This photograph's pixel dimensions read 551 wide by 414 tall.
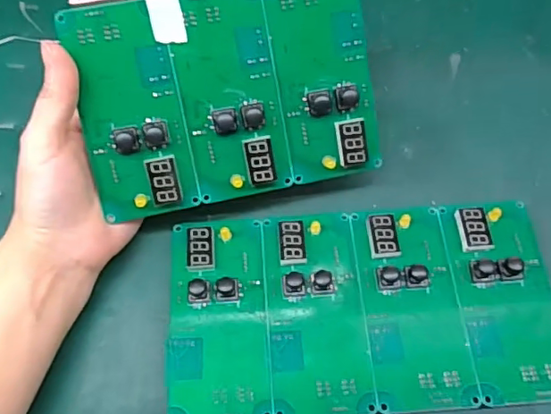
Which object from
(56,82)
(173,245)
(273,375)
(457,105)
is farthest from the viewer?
(457,105)

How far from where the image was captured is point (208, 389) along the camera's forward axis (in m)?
0.266

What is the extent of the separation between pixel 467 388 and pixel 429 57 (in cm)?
20.0

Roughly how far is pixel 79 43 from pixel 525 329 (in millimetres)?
263

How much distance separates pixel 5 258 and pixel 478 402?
0.235 metres

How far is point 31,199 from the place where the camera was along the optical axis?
249 mm

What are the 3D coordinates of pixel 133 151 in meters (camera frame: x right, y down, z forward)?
(-0.072, -0.028, 0.270)

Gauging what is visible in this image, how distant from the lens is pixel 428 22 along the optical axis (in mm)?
348

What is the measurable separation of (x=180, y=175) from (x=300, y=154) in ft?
0.210

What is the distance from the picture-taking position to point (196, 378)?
0.269 metres

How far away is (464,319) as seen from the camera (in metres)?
0.278

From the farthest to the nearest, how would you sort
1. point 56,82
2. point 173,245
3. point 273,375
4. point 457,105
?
point 457,105 > point 173,245 > point 273,375 > point 56,82

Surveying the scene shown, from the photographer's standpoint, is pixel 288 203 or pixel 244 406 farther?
pixel 288 203

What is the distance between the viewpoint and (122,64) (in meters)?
0.259

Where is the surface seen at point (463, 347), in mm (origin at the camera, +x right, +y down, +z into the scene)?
(94, 70, 271)

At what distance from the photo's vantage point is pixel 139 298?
29.6 centimetres

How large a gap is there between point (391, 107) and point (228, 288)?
15.2 cm

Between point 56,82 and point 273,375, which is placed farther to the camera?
point 273,375

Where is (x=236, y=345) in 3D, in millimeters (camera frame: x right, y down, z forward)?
(-20, 70, 276)

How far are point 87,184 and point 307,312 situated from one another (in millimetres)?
129

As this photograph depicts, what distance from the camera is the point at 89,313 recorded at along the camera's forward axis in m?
0.291

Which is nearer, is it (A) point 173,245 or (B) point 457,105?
(A) point 173,245

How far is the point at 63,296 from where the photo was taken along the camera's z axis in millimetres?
266
